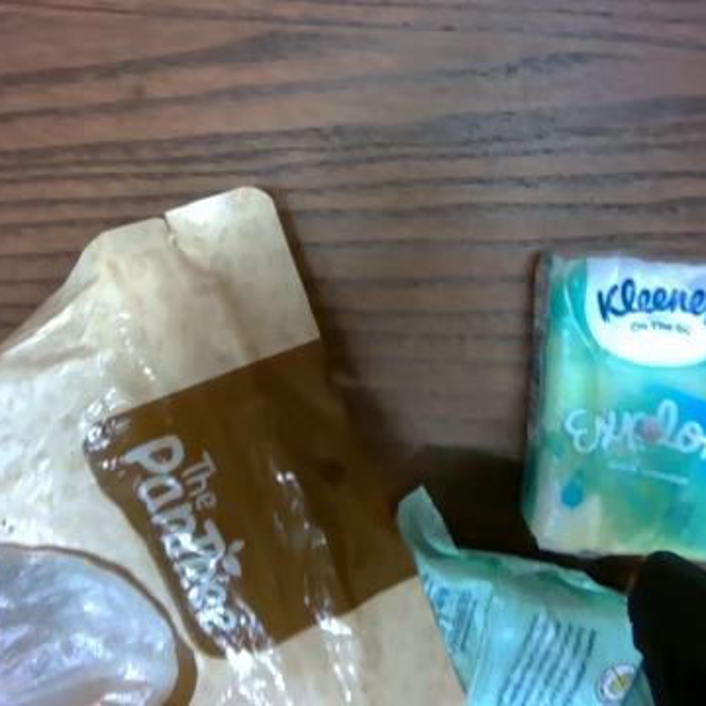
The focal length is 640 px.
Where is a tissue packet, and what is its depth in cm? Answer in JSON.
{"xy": [655, 326], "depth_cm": 14.8}
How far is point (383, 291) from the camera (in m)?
0.18
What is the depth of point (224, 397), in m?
0.16
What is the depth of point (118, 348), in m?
0.15
